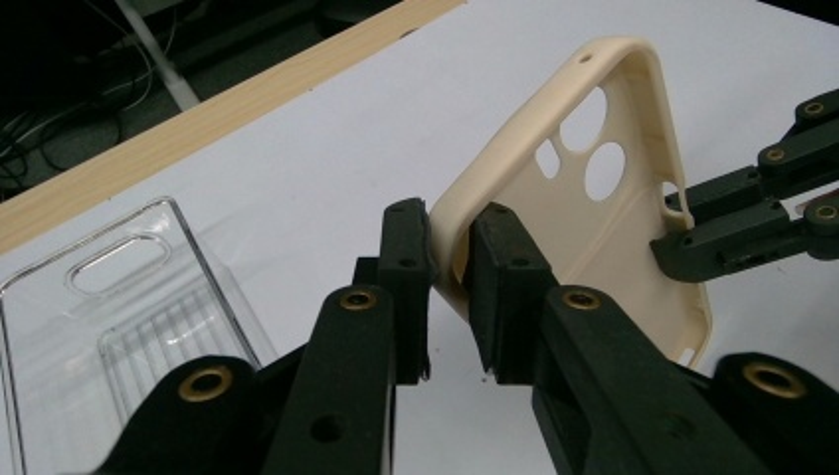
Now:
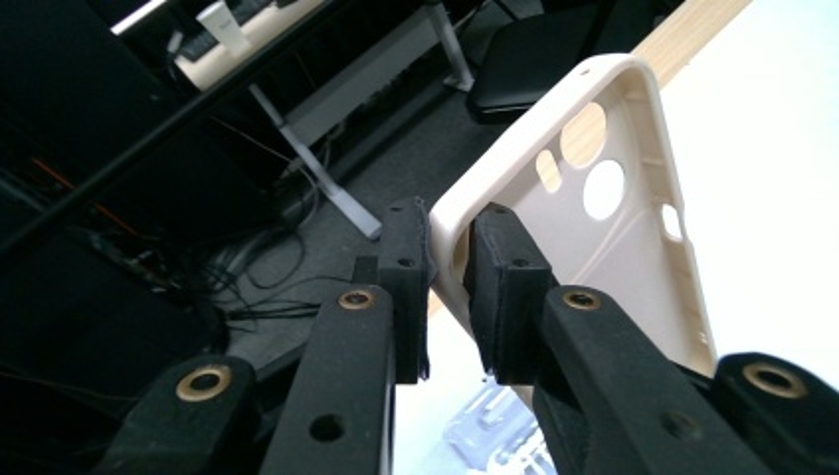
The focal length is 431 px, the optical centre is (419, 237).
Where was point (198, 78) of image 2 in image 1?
out of view
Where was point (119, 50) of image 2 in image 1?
out of view
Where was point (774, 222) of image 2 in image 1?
[457, 154]
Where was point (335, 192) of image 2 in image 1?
[173, 81]
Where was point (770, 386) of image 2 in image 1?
on the gripper
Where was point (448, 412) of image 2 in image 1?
[87, 285]
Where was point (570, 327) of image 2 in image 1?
on the gripper
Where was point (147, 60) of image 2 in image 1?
out of view
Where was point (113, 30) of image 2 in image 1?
out of view
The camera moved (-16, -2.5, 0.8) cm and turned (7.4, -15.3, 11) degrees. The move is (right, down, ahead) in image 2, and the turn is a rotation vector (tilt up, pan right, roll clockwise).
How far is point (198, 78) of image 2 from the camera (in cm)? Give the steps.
Same point in image 1: out of view, so can't triangulate
Estimated depth ~ 105.4 cm
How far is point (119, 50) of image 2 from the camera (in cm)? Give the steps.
Same point in image 1: out of view, so can't triangulate
Estimated depth ~ 117.6 cm
